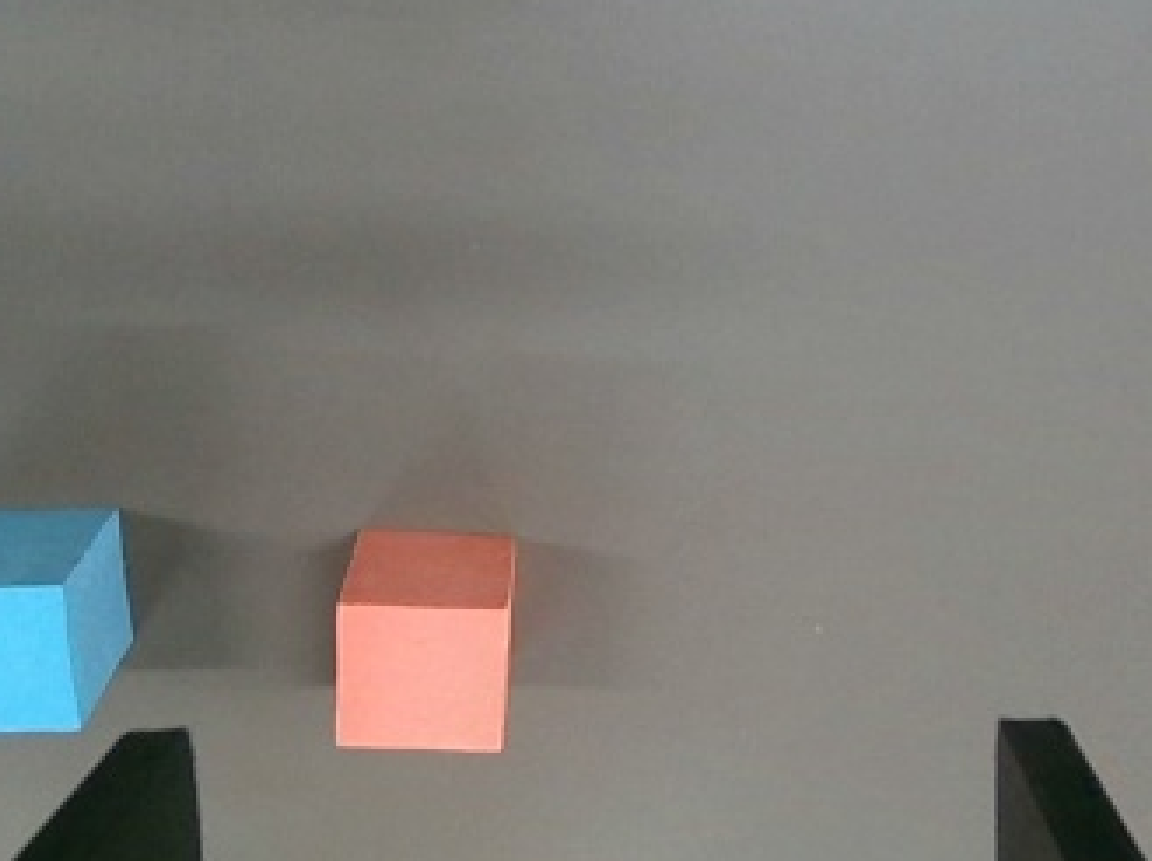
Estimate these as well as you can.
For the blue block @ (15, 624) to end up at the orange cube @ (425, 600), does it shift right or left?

Right

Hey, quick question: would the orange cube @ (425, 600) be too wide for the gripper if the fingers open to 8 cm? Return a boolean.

False

